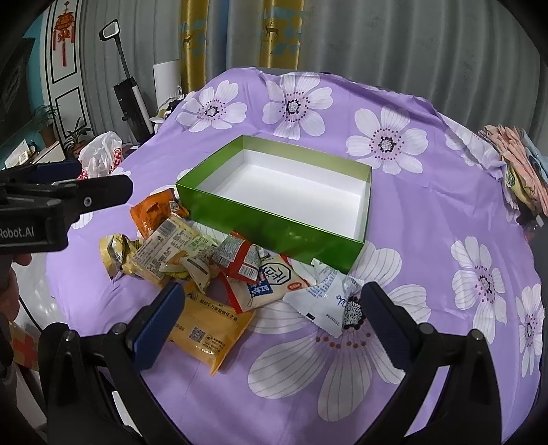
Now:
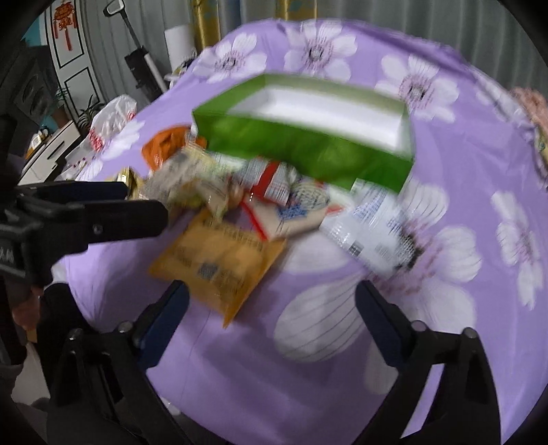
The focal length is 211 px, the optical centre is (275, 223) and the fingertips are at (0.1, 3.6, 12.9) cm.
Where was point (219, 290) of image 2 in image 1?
[206, 349]
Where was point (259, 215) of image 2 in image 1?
[234, 289]
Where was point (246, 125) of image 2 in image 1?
[223, 203]
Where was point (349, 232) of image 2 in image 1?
[305, 304]
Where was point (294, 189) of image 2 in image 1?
[262, 266]
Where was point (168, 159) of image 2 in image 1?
[156, 229]
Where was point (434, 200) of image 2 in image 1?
[388, 263]
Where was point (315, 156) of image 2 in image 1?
[281, 232]
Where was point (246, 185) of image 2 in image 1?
[223, 265]
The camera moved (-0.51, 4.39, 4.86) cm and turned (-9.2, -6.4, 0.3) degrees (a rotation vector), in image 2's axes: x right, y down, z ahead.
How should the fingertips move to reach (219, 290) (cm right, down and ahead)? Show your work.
In image 1: (206, 349)
Lens distortion: too large to triangulate
Depth by eye ≈ 13.9 cm
Right of the camera ≈ -3.9 cm
Down from the camera ≈ 4.7 cm
Offset = (right, down, depth) - fingertips = (-3.9, 4.7, 13.9) - (0.1, 3.6, 12.9) = (-4.0, 1.1, 1.0) cm
Between the fingers? maybe
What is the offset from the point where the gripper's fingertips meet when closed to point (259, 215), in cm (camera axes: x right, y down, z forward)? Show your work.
In image 1: (234, 289)
Lens distortion: too large to triangulate
Depth by eye ≈ 19.5 cm
Right of the camera = (x - centre x) * depth / focal length = (259 - 275) * 19.5 / 211 = -1.5 cm
Down from the camera = (y - centre y) * depth / focal length = (215 - 223) * 19.5 / 211 = -0.7 cm
Offset = (right, down, depth) - fingertips = (-1.5, -0.7, 19.5) - (0.1, 3.6, 12.9) = (-1.6, -4.3, 6.6) cm
Between the fingers? no
